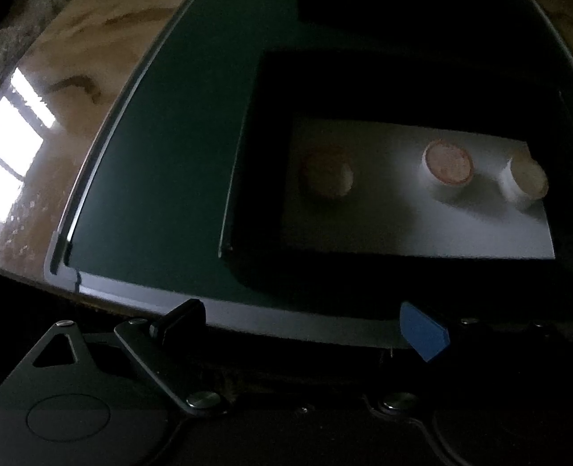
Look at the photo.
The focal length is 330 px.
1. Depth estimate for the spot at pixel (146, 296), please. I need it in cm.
about 21.4 cm
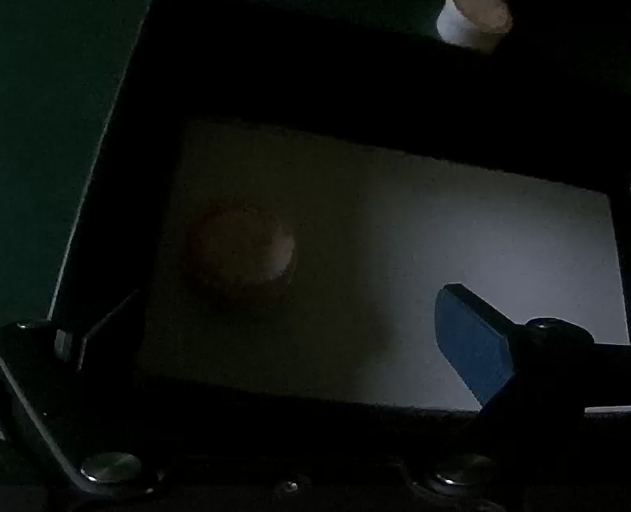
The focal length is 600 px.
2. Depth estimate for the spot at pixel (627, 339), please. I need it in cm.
about 26.1 cm
